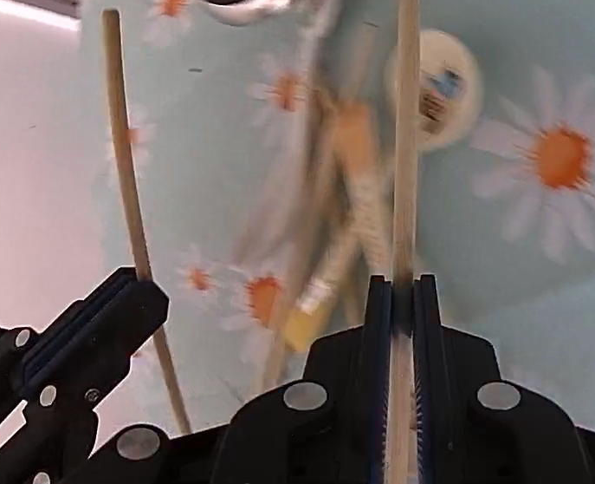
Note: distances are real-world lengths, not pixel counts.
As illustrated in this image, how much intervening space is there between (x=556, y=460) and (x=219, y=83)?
0.270 m

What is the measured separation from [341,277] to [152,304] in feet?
0.303

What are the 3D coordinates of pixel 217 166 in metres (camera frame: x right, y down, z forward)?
(-0.045, -0.041, 0.292)

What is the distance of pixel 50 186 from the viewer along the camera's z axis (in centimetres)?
149.6

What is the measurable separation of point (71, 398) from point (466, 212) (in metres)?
0.158

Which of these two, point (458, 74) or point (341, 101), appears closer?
point (458, 74)

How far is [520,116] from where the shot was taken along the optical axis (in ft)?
0.608

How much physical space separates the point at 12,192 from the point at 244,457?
61.49 inches

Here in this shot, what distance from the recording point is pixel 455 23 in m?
0.200

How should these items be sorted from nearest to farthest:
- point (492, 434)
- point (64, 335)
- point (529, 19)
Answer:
point (492, 434)
point (64, 335)
point (529, 19)

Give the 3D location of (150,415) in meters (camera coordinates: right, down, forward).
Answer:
(-0.105, 0.121, 0.348)

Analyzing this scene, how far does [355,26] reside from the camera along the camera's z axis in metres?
0.232

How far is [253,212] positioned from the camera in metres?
0.276

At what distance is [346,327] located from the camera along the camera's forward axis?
0.787ft

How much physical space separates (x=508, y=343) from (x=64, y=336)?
15.9cm

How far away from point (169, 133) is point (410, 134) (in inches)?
9.10

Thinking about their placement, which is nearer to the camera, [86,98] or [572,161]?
[572,161]

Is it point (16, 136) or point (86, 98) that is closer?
point (86, 98)

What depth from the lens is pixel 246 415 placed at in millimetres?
80

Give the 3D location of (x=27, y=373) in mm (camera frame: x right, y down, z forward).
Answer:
(-87, 43, 150)

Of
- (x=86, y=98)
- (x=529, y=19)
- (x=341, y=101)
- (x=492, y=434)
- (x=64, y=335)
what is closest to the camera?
(x=492, y=434)

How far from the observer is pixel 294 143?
256 millimetres

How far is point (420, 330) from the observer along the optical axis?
3.89 inches
